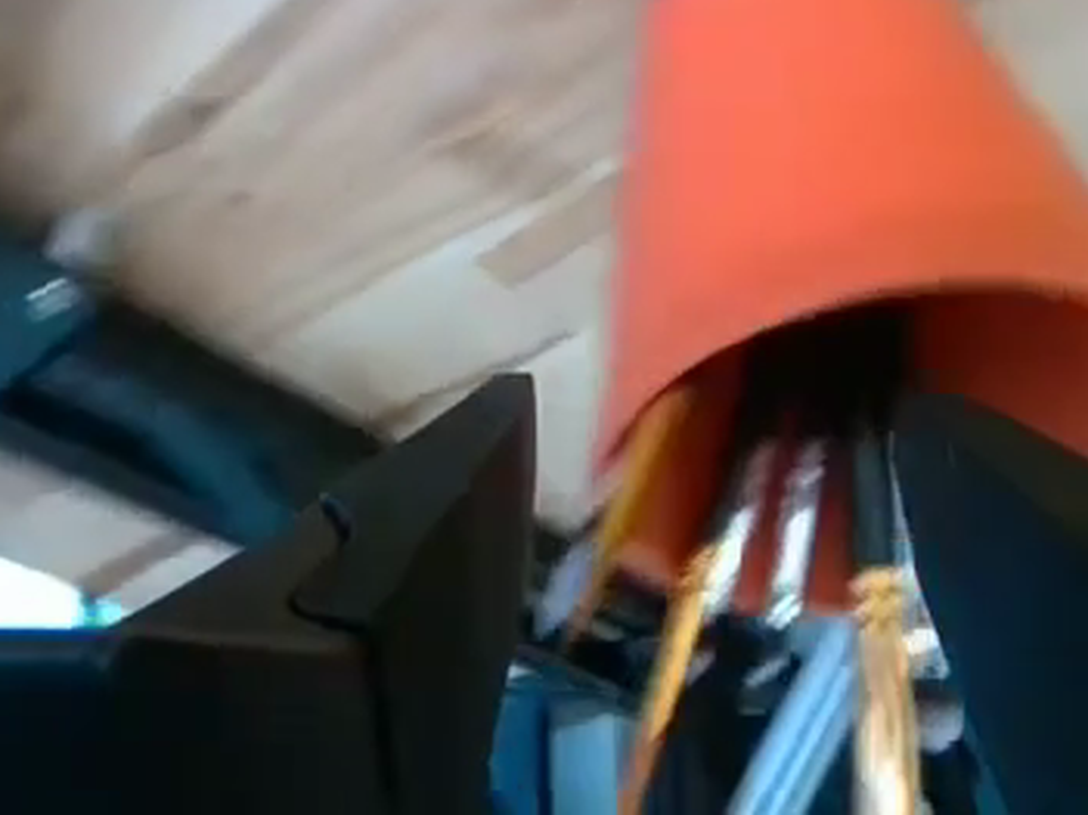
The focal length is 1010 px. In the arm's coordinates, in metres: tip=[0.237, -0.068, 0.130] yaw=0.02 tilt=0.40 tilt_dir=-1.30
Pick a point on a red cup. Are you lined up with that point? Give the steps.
Red cup: at (866, 227)
Spot straight below the gripper: (686, 300)
Error right in the picture ≈ 0.020 m
Error up in the picture ≈ 0.014 m
Picture right, in the arm's axes = (cos(yaw), sin(yaw)) = (cos(0.02), sin(0.02)) = (1.000, 0.020)
Picture up, in the arm's axes = (-sin(yaw), cos(yaw)) = (-0.020, 1.000)
Move = error right * picture right + error up * picture up = 0.020 * (1.000, 0.020) + 0.014 * (-0.020, 1.000) = (0.020, 0.014) m
Goal = tip + move = (0.237, -0.068) + (0.020, 0.014) = (0.257, -0.054) m
Distance to move = sqrt(0.020^2 + 0.014^2) = 0.024 m
Lined up (within 0.02 m)? 0.024 >= 0.02, so no
